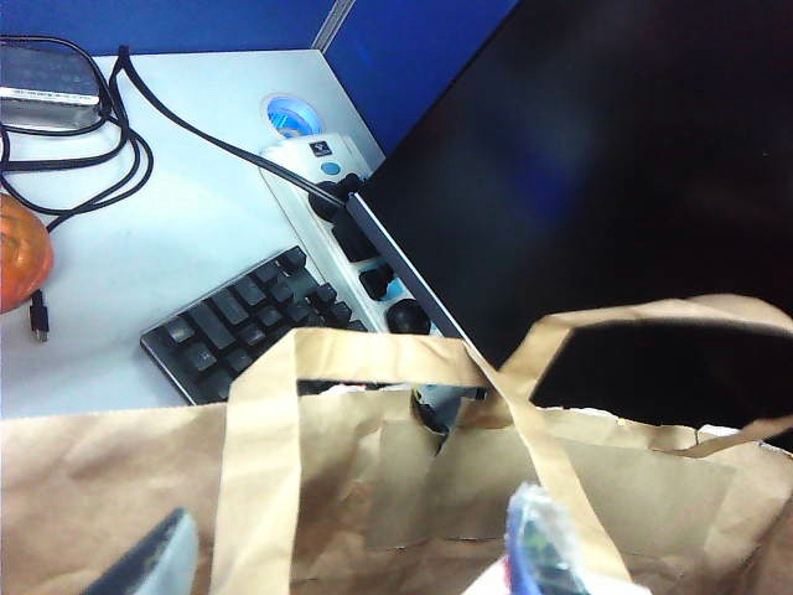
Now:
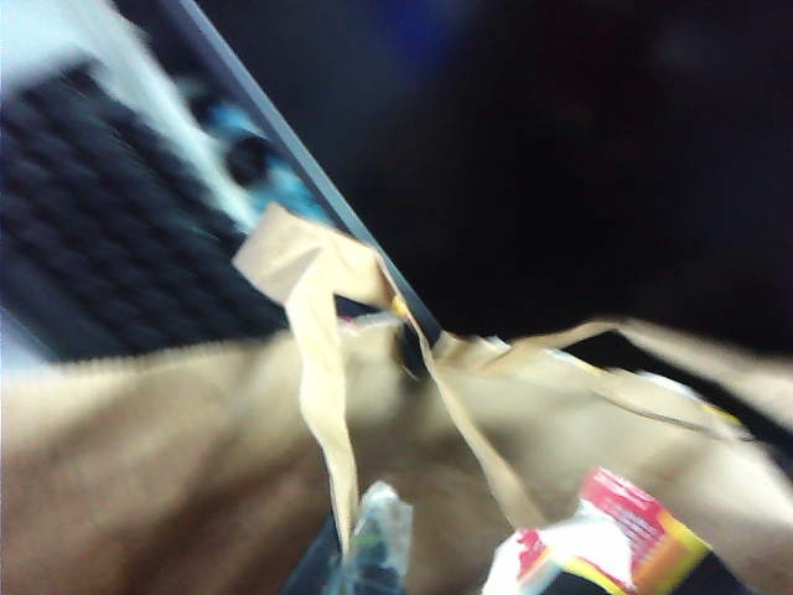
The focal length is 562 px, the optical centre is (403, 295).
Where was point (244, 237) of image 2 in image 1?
hidden
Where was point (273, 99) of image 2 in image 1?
[427, 281]
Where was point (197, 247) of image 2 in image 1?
hidden
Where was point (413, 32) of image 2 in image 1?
[533, 234]
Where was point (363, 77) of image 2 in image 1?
[496, 265]
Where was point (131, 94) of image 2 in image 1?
[321, 274]
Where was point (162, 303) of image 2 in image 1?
hidden
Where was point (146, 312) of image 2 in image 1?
hidden
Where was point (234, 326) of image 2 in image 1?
hidden
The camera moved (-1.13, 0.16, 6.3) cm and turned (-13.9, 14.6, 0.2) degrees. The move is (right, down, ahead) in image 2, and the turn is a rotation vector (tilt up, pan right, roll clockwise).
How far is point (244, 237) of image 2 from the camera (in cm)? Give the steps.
Same point in image 1: hidden, so can't triangulate
Depth ~ 38.0 cm
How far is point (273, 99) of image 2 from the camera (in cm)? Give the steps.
Same point in image 1: (427, 281)
Lens distortion: small
Corrected for the turn = (427, 281) rotated by (13.9, -14.6, -0.2) degrees = (279, 138)
Disparity in y = 138 - 99 = 39 px
Pixels from centre = 138 - 295 = -157 px
Depth = (focal length * move down - pixels from centre * move ahead) / disparity = (562 * 0.16 - (-157) * 6.3) / 39 = (89.92 - (-989.1)) / 39 = 1079.02 / 39 = 27.7 cm
